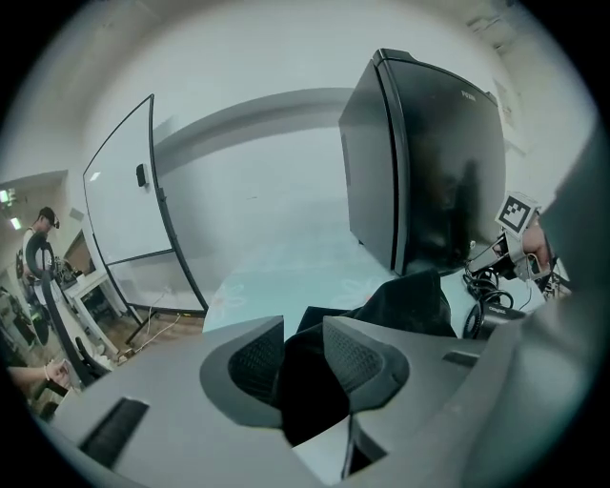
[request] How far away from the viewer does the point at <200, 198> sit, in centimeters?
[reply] Roughly 79.2cm from the viewpoint.
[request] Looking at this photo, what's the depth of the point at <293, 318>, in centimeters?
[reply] About 26.0cm.
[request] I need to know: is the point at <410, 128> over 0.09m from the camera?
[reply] Yes.
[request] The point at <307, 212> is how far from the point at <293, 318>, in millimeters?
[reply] About 657mm apart.
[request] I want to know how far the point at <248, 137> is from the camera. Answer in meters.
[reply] Looks like 0.674m.
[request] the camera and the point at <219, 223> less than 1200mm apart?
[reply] Yes.
